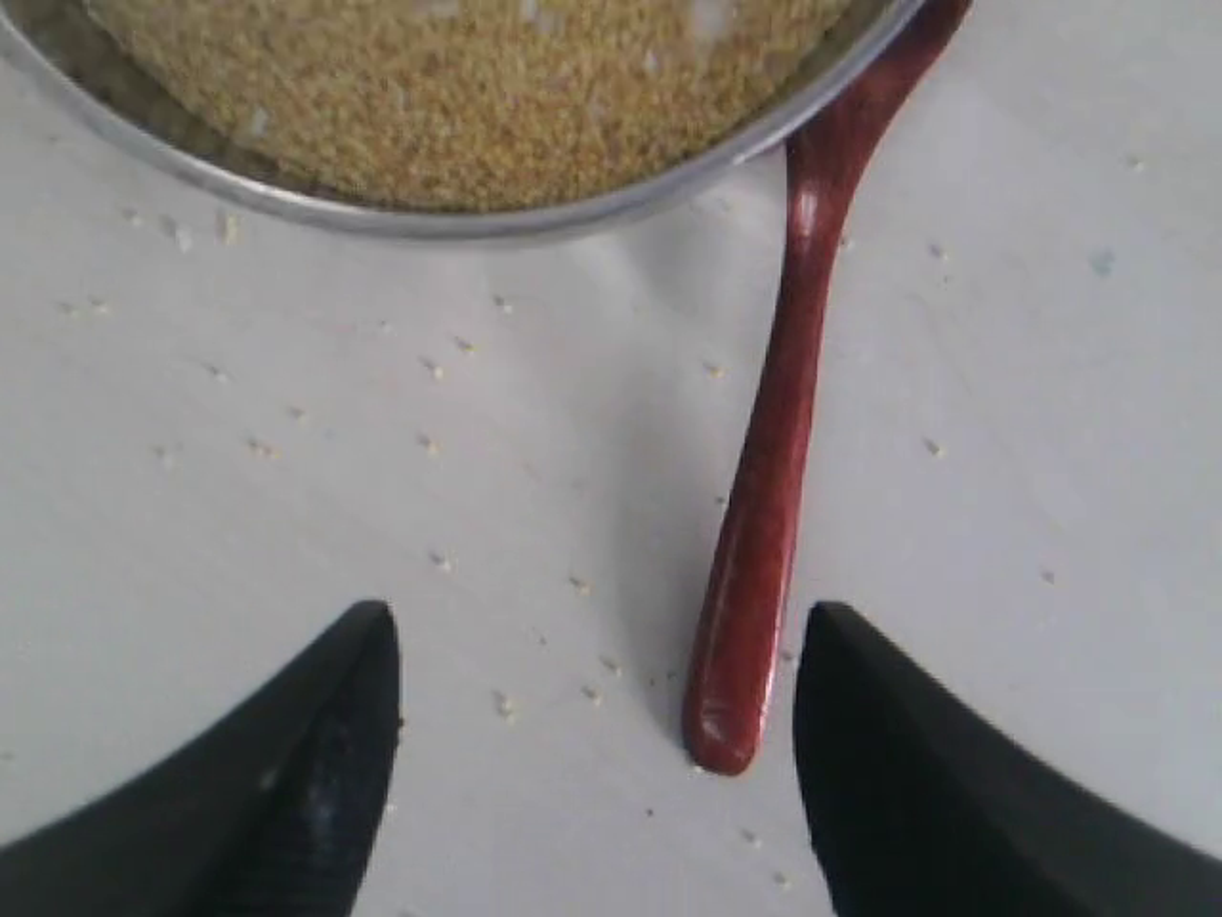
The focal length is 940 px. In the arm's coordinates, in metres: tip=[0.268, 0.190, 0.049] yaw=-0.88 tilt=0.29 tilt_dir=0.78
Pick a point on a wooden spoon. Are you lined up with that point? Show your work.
Wooden spoon: pixel (829, 151)
Spot straight below the gripper: (606, 569)
Gap right in the image: about 0.037 m
Gap up in the image: about 0.076 m
Image right, in the arm's axes = (cos(yaw), sin(yaw)) = (cos(-0.88), sin(-0.88)) = (0.637, -0.771)
Image up, in the arm's axes = (-sin(yaw), cos(yaw)) = (0.771, 0.637)
Move = gap right * image right + gap up * image up = 0.037 * (0.637, -0.771) + 0.076 * (0.771, 0.637) = (0.082, 0.020) m
Target = tip + move = (0.268, 0.190) + (0.082, 0.020) = (0.350, 0.210) m
Distance to move = sqrt(0.082^2 + 0.020^2) = 0.084 m
Lined up (within 0.02 m)? 0.084 >= 0.02, so no
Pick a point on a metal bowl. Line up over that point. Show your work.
Metal bowl: pixel (52, 39)
Spot straight below the gripper: (606, 569)
Gap right in the image: about -0.075 m
Gap up in the image: about 0.080 m
Image right, in the arm's axes = (cos(yaw), sin(yaw)) = (cos(-0.88), sin(-0.88)) = (0.637, -0.771)
Image up, in the arm's axes = (-sin(yaw), cos(yaw)) = (0.771, 0.637)
Move = gap right * image right + gap up * image up = -0.075 * (0.637, -0.771) + 0.080 * (0.771, 0.637) = (0.014, 0.109) m
Target = tip + move = (0.268, 0.190) + (0.014, 0.109) = (0.282, 0.299) m
Distance to move = sqrt(0.014^2 + 0.109^2) = 0.110 m
Lined up before moving (within 0.02 m)? 0.110 >= 0.02, so no
